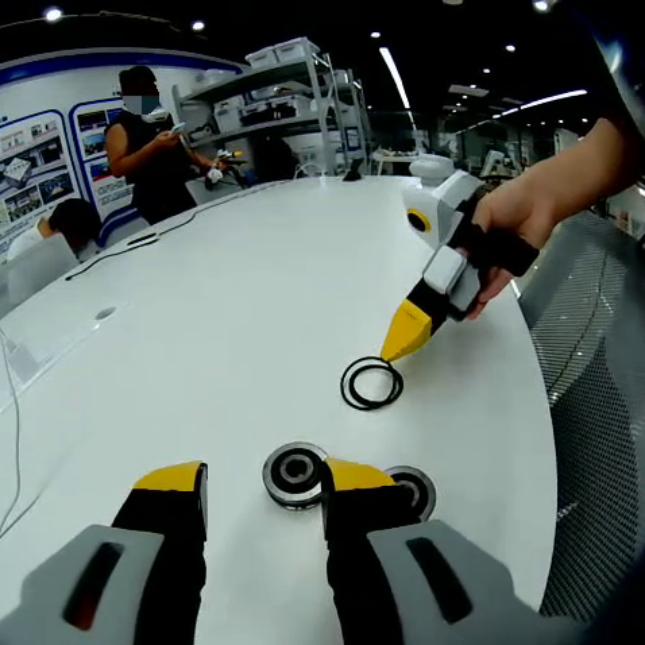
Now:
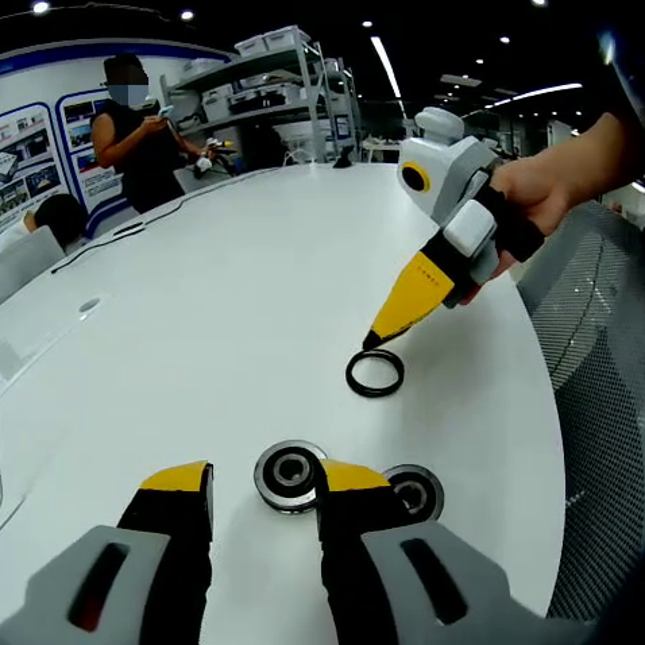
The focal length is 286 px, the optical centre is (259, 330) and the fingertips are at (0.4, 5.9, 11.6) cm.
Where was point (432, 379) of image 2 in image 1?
[431, 390]
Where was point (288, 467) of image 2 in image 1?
[293, 467]
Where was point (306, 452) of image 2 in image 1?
[311, 453]
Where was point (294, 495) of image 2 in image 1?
[300, 492]
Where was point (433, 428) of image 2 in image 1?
[431, 435]
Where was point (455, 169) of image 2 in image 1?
[442, 208]
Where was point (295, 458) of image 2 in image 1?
[300, 458]
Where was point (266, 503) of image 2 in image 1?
[273, 500]
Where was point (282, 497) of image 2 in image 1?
[288, 493]
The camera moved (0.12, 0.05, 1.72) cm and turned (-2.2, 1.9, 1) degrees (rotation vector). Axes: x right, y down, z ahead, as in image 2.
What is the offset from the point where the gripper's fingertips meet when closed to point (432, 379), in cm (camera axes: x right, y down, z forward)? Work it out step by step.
Match in image 1: (431, 390)
Lens distortion: too large to triangulate
Estimated depth ≈ 18.7 cm
Right of the camera ≈ 13.1 cm
Down from the camera ≈ 3.7 cm
From the fingertips = (right, down, depth) - fingertips = (13.1, 3.7, 18.7) - (0.4, 5.9, 11.6) = (12.7, -2.2, 7.1) cm
If I closed now, would that point be between the fingertips? no
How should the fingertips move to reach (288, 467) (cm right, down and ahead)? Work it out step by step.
Match in image 1: (293, 467)
Lens distortion: small
Without the rotation = (293, 467) rotated by (2.2, -1.9, -1) degrees = (285, 453)
Shift in y = 453 - 467 = -14 px
Pixels from centre = 453 - 330 = 123 px
Depth = (focal length · move down - pixels from centre · move ahead) / shift = (286 · 0.05 - 123 · 1.72) / (-14) = (14.3 - 211.56) / (-14) = -197.26 / (-14) = 14.1 cm
Right of the camera ≈ 1.5 cm
Down from the camera ≈ 7.4 cm
From the fingertips = (right, down, depth) - fingertips = (1.5, 7.4, 14.1) - (0.4, 5.9, 11.6) = (1.1, 1.5, 2.5) cm
If I closed now, would that point be between the fingertips? no
